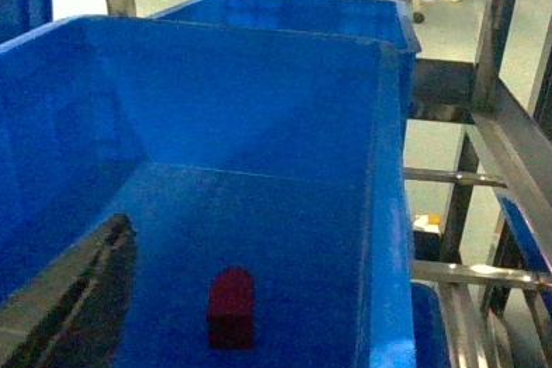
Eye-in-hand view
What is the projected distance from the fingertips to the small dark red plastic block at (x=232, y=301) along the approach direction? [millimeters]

Something like 185 mm.

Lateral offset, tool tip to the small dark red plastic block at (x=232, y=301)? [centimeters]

Best guess: 5.8 cm to the left.

